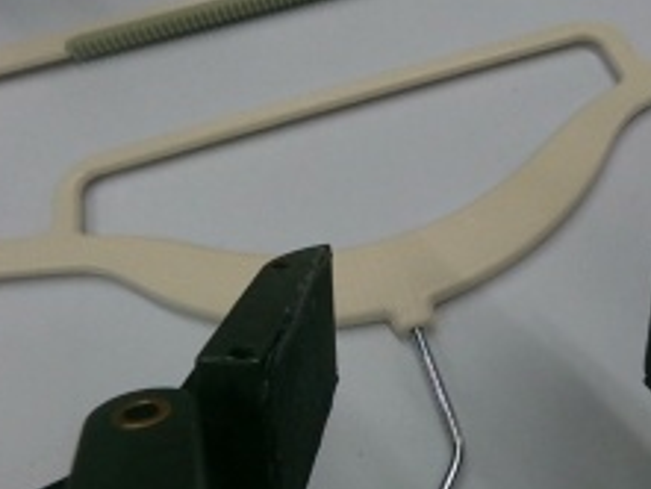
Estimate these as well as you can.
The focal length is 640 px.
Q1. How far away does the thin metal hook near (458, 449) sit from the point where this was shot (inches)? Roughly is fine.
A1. 5 inches

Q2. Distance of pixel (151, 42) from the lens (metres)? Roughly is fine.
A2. 0.21 metres

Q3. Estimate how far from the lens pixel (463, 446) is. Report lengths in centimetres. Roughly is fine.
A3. 12 centimetres

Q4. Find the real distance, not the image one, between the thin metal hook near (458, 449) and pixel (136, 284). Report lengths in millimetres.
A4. 81 millimetres

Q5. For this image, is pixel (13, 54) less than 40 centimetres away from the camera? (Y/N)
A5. Y

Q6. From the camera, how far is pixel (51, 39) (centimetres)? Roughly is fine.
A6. 21 centimetres

